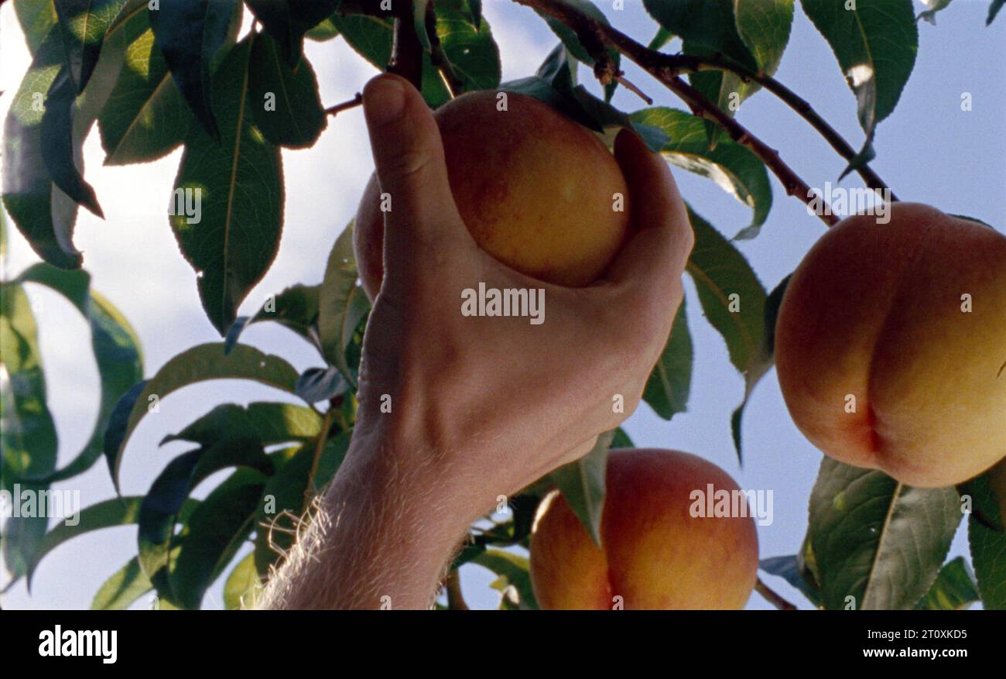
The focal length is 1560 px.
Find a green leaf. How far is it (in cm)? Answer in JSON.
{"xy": [228, 198], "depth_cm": 52.0}
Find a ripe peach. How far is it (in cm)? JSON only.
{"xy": [519, 191], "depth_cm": 42.7}
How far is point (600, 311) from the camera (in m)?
0.426
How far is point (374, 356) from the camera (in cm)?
41.3
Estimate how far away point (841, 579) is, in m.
0.528
